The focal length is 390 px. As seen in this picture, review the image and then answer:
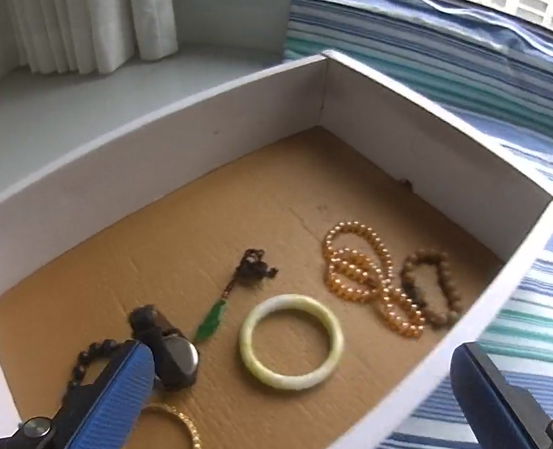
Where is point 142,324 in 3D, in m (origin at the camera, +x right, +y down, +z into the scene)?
(-0.085, 0.062, 0.231)

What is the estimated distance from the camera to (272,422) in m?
0.254

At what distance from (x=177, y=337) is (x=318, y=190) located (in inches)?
8.38

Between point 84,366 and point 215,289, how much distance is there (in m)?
0.131

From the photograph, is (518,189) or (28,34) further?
(28,34)

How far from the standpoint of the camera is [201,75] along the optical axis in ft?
1.947

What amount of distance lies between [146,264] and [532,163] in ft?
1.665

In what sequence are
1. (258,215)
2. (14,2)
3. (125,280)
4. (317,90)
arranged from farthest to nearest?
(14,2), (317,90), (258,215), (125,280)

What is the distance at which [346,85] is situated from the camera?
41.7 centimetres

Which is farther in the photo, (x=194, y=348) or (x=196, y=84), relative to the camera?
(x=196, y=84)

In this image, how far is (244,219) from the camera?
0.381m

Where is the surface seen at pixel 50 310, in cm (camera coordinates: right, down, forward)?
(-20.8, 7.7, 30.9)

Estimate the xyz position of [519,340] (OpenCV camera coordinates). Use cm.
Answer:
(21.8, 10.4, 29.3)

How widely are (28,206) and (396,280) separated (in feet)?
1.099

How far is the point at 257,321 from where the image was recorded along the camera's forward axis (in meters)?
0.297

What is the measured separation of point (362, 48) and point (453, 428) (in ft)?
1.750

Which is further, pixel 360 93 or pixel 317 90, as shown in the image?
pixel 317 90

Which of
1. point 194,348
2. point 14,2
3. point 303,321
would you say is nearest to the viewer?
point 194,348

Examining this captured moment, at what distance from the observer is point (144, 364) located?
0.105m

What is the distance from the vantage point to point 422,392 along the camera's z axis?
0.575 feet

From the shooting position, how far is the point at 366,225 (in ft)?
1.240

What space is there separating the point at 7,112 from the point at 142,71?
10.42 inches

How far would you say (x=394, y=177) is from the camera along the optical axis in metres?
0.423
